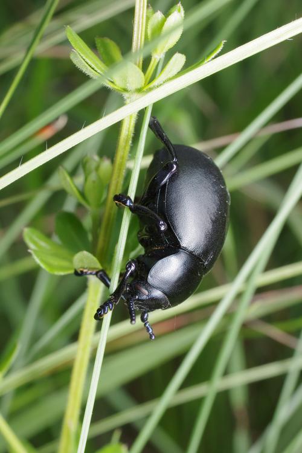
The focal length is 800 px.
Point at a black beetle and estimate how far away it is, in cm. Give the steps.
Location: (171, 231)
Edge pixels: (142, 321), (198, 151)
Size in pixels = √((198 - 142)² + (321 - 151)²) = 179 px
Real size ≈ 1.8 cm
Depth = focal length × real size / size in pixels = 800 × 1.8 / 179 = 8.0 cm
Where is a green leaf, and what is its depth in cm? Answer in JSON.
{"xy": [171, 31], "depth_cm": 6.5}
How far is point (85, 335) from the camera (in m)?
0.08
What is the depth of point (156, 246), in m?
0.08
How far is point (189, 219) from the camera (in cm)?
8.0
